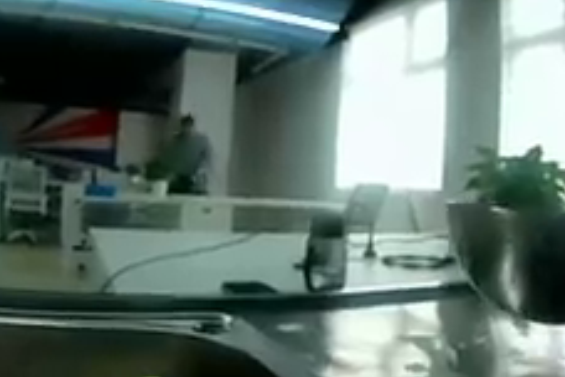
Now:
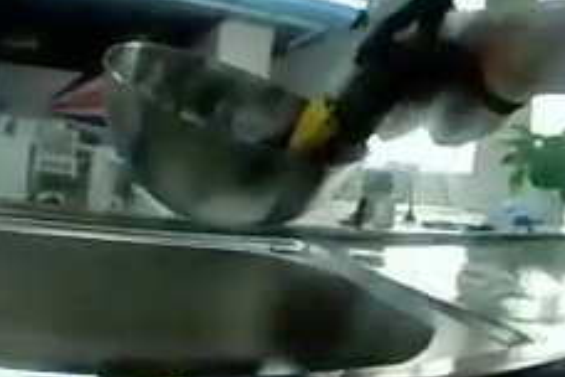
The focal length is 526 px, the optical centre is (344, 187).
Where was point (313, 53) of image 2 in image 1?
[278, 77]
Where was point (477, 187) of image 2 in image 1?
[447, 204]
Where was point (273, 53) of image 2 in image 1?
[238, 79]
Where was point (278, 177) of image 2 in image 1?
moved
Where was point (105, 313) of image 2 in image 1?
out of view
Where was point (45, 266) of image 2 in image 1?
out of view
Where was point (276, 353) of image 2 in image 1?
out of view
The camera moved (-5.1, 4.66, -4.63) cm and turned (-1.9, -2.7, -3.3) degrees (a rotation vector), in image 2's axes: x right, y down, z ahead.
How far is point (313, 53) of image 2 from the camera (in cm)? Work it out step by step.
In image 1: (278, 77)
Lens distortion: small
Corrected for the turn = (278, 77) rotated by (1.9, 2.7, 3.3) degrees = (310, 56)
Shift in x = 310 - 313 = -3 px, too small to triangulate
Depth by eye: about 468.8 cm
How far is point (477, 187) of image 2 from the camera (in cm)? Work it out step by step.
In image 1: (447, 204)
Lens distortion: small
Corrected for the turn = (447, 204) rotated by (1.9, 2.7, 3.3) degrees = (472, 193)
Shift in y = 193 - 187 = 6 px, too small to triangulate
Depth by eye: about 353.8 cm
